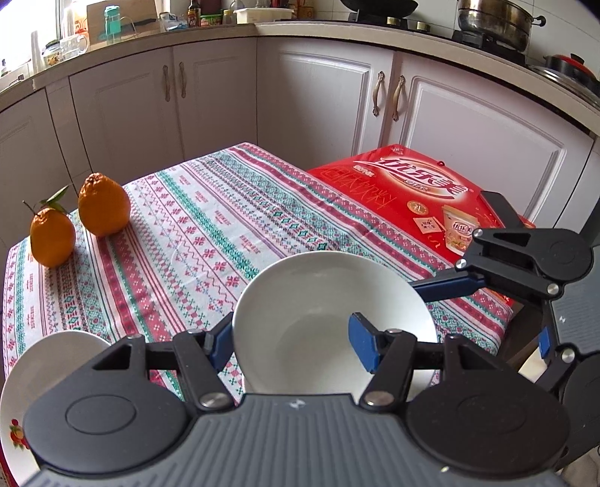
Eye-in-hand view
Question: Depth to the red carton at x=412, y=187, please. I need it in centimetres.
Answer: 50.3 cm from the camera.

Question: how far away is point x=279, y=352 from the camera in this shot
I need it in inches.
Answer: About 6.3 in from the camera.

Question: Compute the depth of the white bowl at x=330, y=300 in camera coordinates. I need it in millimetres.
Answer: About 185 mm.

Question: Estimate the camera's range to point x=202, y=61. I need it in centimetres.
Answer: It's about 83.2 cm away.

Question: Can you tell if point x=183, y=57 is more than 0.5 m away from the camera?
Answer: Yes

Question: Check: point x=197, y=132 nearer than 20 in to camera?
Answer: No

